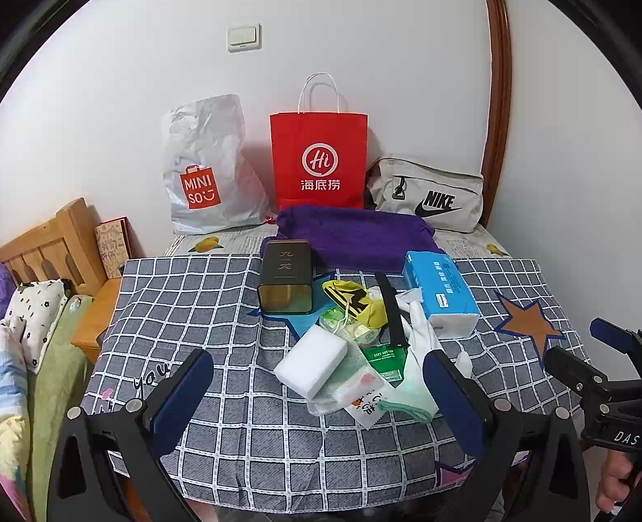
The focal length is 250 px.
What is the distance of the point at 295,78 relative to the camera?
54.9cm

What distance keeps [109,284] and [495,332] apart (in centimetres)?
114.7

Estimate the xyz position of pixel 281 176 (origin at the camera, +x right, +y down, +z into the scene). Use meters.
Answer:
(-0.096, -0.212, 0.597)

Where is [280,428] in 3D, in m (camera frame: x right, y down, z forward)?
(-0.044, 0.180, 0.225)

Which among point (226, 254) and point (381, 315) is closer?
point (381, 315)

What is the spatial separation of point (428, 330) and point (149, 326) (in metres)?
0.423

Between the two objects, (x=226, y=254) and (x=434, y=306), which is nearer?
(x=434, y=306)

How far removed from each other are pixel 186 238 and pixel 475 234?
80.0 centimetres

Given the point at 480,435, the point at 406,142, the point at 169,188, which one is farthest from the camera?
the point at 406,142

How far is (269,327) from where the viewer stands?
14.09 inches

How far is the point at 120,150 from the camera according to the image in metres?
0.558

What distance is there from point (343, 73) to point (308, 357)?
0.694m

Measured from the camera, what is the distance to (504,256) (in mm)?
549

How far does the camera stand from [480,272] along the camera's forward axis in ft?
1.518

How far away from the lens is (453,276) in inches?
14.54

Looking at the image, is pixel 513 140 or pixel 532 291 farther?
pixel 513 140

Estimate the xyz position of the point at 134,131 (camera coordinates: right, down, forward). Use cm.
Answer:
(-57.2, -41.6, 53.8)

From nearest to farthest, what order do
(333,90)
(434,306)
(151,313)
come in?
(434,306) → (151,313) → (333,90)

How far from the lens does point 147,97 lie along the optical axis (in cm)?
49.1

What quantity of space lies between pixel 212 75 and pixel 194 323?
64.4cm

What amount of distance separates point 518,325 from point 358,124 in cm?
54.6

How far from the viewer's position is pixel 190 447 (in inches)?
7.69

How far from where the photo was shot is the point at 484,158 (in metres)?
0.710
